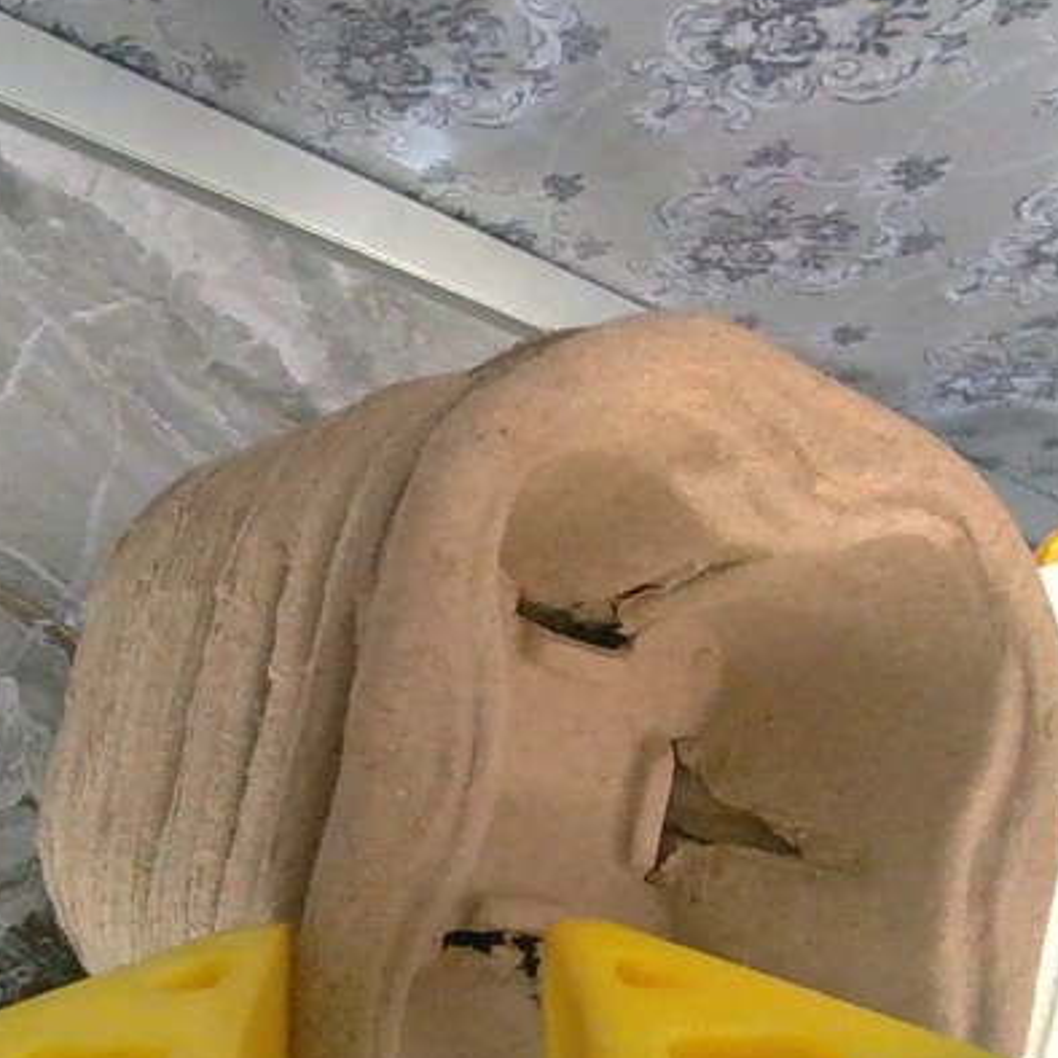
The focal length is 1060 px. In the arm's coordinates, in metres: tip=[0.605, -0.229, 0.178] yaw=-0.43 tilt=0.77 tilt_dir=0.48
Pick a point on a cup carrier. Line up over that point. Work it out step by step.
Cup carrier: pixel (337, 664)
Going straight down, the gripper lands at: (414, 978)
Error right in the picture: about -0.003 m
Error up in the picture: about 0.028 m
Picture right, in the arm's axes = (cos(yaw), sin(yaw)) = (cos(-0.43), sin(-0.43)) = (0.909, -0.417)
Picture up, in the arm's axes = (-sin(yaw), cos(yaw)) = (0.417, 0.909)
Move = error right * picture right + error up * picture up = -0.003 * (0.909, -0.417) + 0.028 * (0.417, 0.909) = (0.009, 0.027) m
Goal = tip + move = (0.605, -0.229) + (0.009, 0.027) = (0.614, -0.202) m
Length of the move = sqrt(0.009^2 + 0.027^2) = 0.028 m
Already lined up (within 0.02 m)? 0.028 >= 0.02, so no
